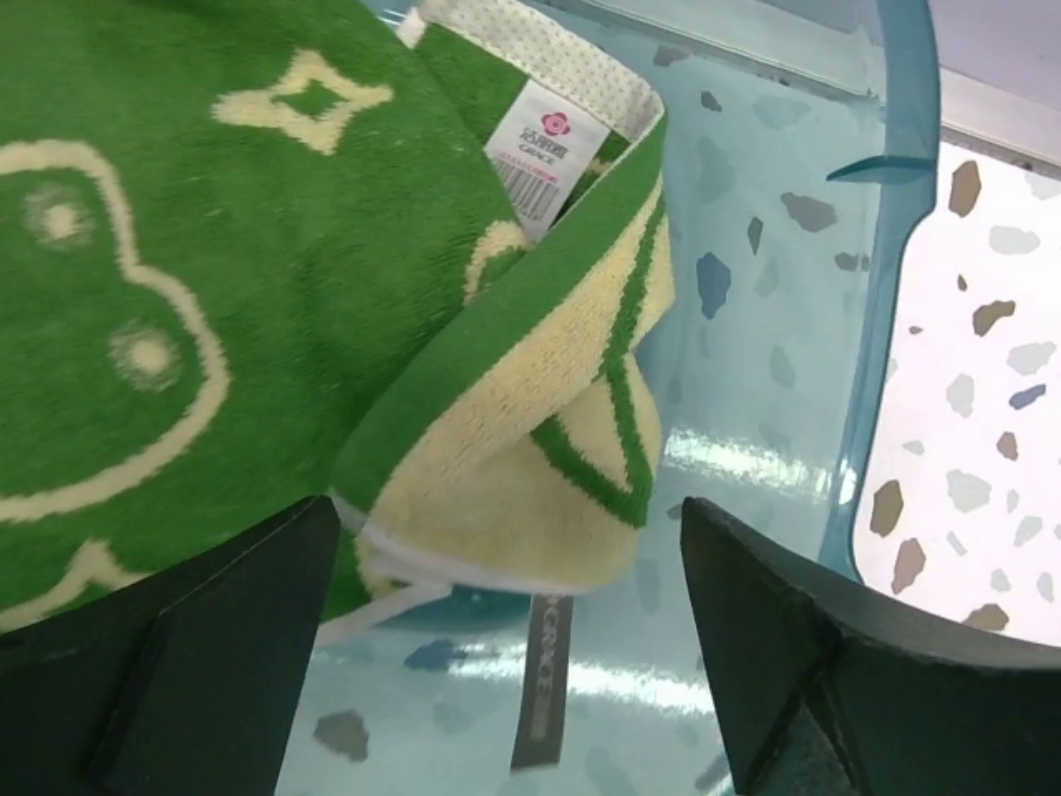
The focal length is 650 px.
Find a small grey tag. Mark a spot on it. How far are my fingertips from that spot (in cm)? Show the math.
Where the fingertips would meet: at (505, 510), depth ~ 14.8 cm
Small grey tag: at (539, 730), depth ~ 21.5 cm
Forward = object depth - fingertip depth = 21.5 - 14.8 = 6.7 cm
Right of the fingertips ~ 0.8 cm
Down from the fingertips ~ 8.5 cm
Straight-line distance = sqrt(forward**2 + right**2 + down**2) = sqrt(6.7**2 + 0.8**2 + 8.5**2) = 10.9 cm
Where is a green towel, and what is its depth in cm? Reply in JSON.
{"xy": [252, 223], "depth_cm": 17.6}
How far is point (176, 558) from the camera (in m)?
0.190
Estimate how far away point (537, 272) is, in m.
0.162
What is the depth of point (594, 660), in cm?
21.8
